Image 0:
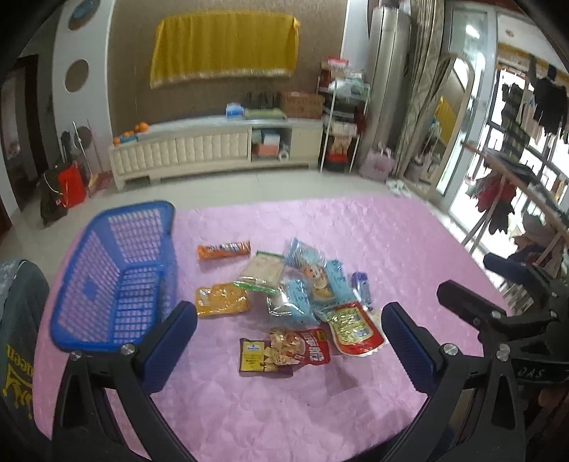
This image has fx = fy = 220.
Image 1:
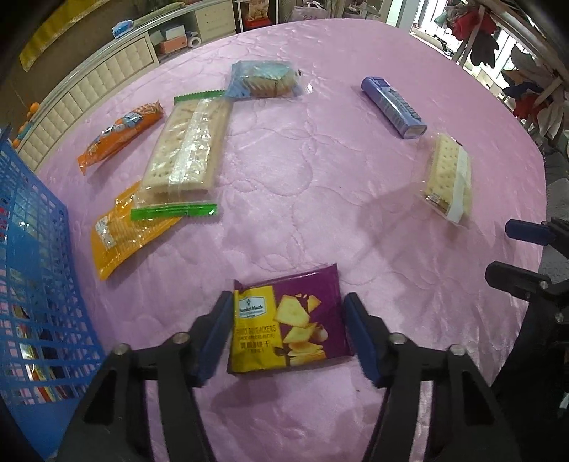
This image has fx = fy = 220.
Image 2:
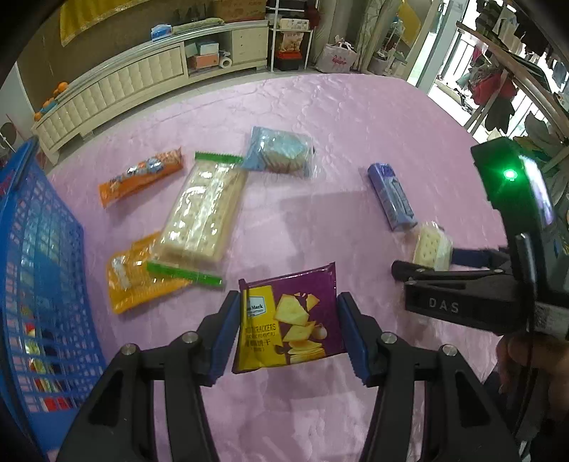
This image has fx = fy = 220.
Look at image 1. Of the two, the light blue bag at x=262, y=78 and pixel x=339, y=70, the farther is pixel x=339, y=70.
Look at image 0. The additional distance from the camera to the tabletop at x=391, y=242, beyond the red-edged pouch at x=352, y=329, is 8.2 in.
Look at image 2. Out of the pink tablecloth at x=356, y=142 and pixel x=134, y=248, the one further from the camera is the pink tablecloth at x=356, y=142.
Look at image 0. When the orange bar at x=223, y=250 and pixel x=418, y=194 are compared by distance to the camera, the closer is the orange bar at x=223, y=250.
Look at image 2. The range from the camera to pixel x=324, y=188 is 7.9 in.
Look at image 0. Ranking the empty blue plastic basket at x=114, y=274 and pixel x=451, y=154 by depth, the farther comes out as pixel x=451, y=154.
